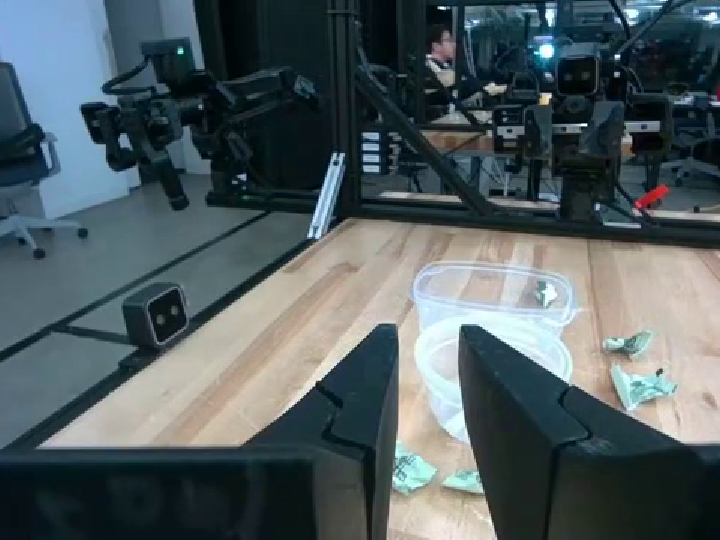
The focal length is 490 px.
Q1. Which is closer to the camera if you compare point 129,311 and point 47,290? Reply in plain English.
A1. That would be point 129,311.

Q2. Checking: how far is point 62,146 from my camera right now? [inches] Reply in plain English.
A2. About 143.9 in from the camera.

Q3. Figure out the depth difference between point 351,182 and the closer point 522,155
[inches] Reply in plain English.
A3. It's 8.7 in farther away.

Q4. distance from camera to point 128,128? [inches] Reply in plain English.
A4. Roughly 27.6 in from the viewpoint.

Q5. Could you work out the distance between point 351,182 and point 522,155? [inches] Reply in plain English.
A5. Just about 11.9 in.

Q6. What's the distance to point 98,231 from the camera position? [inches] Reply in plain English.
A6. Somewhere near 140.2 in.

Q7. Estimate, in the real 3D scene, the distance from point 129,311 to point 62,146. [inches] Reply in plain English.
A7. Estimated: 153.5 in.

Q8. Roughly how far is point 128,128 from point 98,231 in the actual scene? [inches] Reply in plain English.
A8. About 127.7 in apart.

